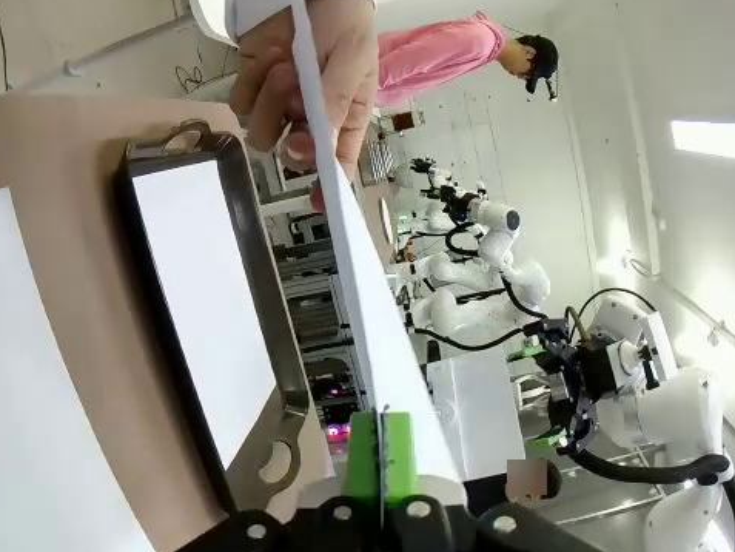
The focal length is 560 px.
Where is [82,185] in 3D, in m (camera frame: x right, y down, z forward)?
(-0.220, -0.069, 0.388)

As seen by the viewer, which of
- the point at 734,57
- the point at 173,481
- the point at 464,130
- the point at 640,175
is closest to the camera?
the point at 173,481

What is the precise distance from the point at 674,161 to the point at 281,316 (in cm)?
319.3

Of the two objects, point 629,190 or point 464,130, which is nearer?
point 629,190

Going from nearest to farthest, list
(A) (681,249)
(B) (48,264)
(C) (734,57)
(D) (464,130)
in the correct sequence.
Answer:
1. (B) (48,264)
2. (C) (734,57)
3. (A) (681,249)
4. (D) (464,130)

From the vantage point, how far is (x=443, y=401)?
7.948 ft

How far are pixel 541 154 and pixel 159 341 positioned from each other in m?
5.008

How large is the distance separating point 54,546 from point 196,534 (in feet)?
0.605

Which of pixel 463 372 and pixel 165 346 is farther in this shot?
pixel 463 372

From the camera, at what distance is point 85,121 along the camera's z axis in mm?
399

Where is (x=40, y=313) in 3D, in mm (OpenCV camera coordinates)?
(-213, 25, 320)

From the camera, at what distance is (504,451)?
2.222m

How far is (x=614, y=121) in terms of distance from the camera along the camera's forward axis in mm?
3905

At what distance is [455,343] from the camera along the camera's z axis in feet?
7.780

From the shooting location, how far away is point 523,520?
96 mm

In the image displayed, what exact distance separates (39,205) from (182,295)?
19.4cm

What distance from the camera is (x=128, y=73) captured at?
2.096m

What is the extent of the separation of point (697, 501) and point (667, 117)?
3.021 metres

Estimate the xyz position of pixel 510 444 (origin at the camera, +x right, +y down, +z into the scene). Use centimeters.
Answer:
(60.4, 70.8, 222.0)

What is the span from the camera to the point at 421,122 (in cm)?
503.6

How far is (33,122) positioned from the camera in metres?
0.335

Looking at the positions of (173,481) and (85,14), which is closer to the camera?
(173,481)

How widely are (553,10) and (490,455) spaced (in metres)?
3.824
